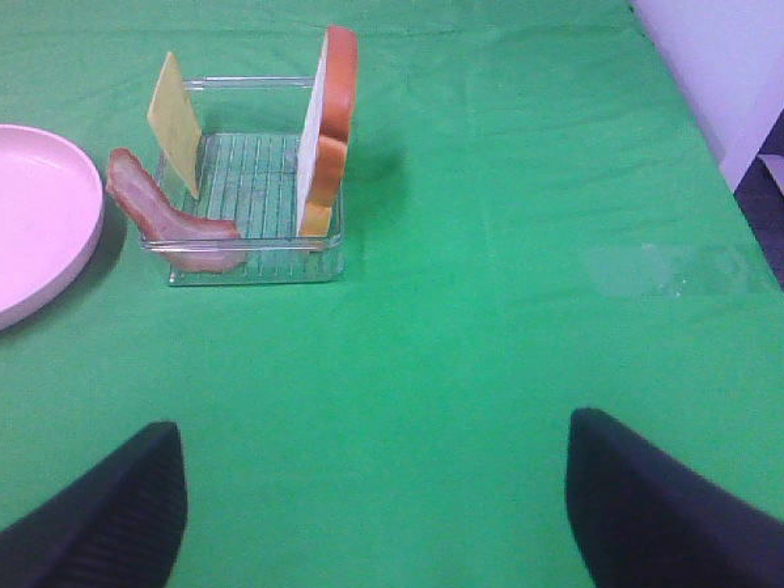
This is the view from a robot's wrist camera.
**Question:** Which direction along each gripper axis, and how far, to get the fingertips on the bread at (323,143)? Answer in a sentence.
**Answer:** Measured from the fingertips in the gripper frame, the bread at (323,143) lies 2.2 cm to the left, 1.2 cm up and 31.7 cm forward.

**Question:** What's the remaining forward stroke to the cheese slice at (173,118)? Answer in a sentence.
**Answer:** The axial distance from the jaws to the cheese slice at (173,118) is 41.5 cm.

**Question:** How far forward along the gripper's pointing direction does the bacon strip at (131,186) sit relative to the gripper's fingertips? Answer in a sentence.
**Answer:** For the fingertips to be even with the bacon strip at (131,186), the arm must advance 31.7 cm.

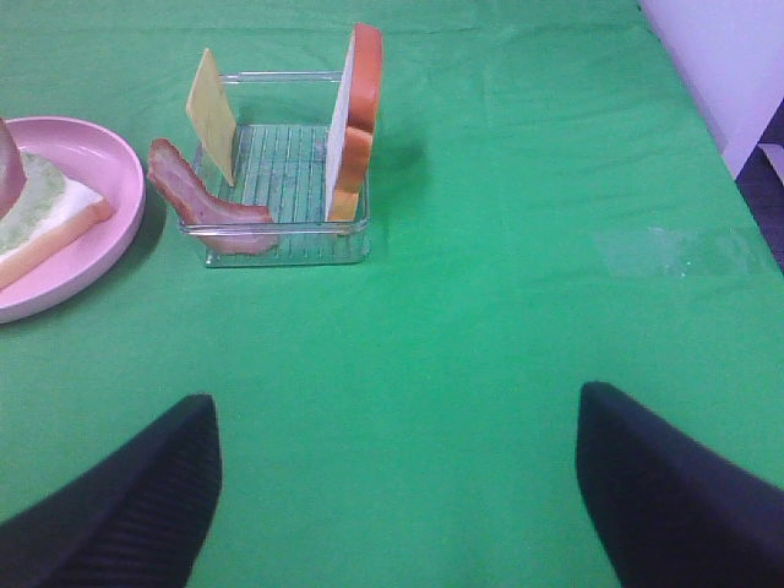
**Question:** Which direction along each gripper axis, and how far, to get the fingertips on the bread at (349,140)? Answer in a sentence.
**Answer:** Measured from the fingertips in the gripper frame, the bread at (349,140) lies 2.2 cm to the left, 0.8 cm up and 31.8 cm forward.

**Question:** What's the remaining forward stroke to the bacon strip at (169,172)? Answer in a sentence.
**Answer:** The axial distance from the jaws to the bacon strip at (169,172) is 31.6 cm.

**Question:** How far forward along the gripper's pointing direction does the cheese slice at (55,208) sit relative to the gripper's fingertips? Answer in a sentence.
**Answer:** For the fingertips to be even with the cheese slice at (55,208), the arm must advance 35.6 cm.

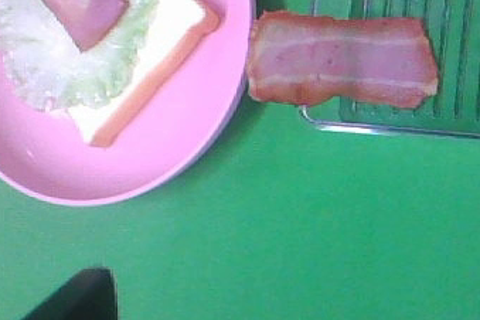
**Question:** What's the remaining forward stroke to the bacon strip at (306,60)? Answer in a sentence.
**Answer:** The axial distance from the jaws to the bacon strip at (306,60) is 23.1 cm.

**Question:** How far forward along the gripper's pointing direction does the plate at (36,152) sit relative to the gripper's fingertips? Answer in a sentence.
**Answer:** For the fingertips to be even with the plate at (36,152), the arm must advance 30.8 cm.

